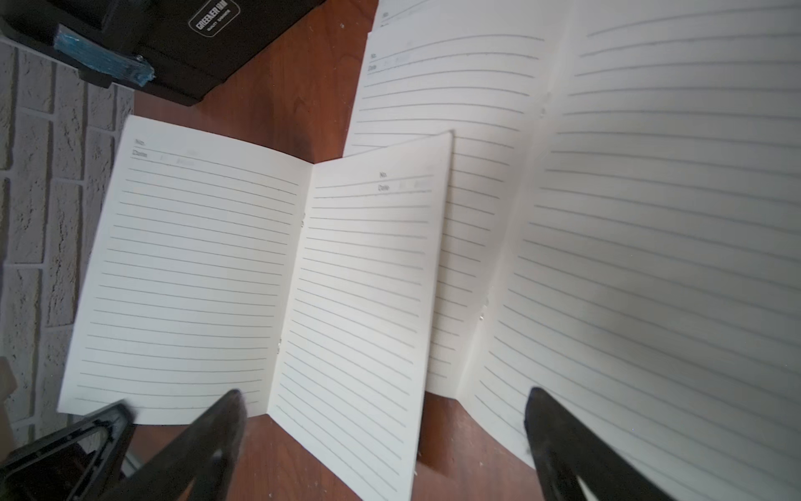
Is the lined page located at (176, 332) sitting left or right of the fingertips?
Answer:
left
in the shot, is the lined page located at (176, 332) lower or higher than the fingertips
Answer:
Higher.
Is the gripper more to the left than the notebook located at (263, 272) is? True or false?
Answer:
False.
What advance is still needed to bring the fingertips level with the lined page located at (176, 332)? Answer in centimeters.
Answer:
9.2
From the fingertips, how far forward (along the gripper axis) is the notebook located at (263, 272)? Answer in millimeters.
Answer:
131
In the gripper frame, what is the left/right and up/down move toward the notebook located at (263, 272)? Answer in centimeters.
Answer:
10.2 to the left, then 3.1 down
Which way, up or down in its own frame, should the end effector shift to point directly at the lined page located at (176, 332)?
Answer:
down
